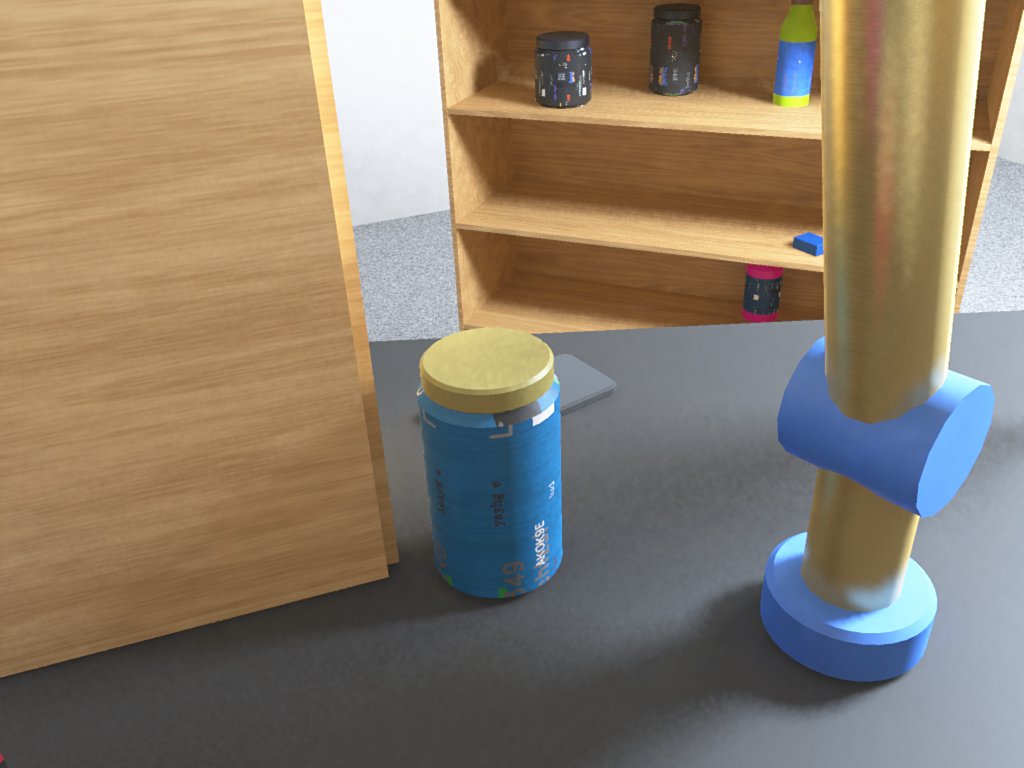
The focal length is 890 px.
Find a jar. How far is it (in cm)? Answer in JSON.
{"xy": [492, 460], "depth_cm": 47.0}
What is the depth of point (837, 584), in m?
0.46
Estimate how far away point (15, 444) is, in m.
0.43
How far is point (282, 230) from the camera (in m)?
0.42
